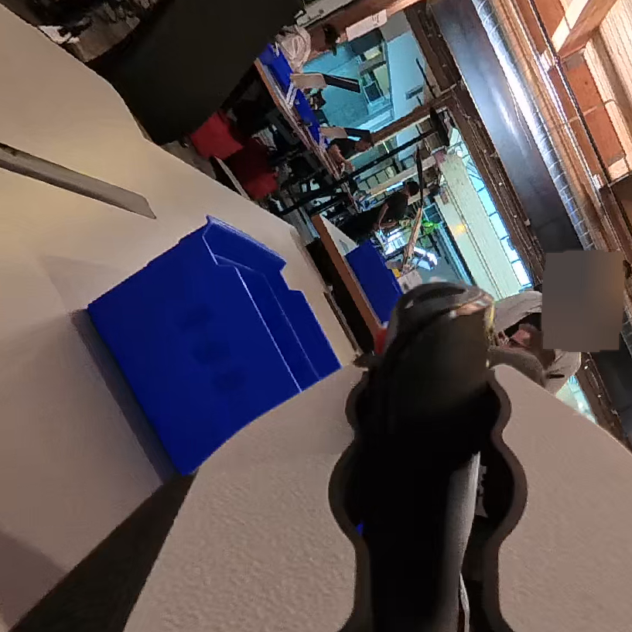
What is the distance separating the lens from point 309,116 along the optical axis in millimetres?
5389

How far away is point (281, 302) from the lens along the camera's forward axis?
24.27 inches

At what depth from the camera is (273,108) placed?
466.5 cm

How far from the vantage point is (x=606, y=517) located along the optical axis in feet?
0.256

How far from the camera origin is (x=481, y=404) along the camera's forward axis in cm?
11.6

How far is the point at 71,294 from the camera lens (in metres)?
0.441

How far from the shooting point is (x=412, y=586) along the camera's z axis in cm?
11.6
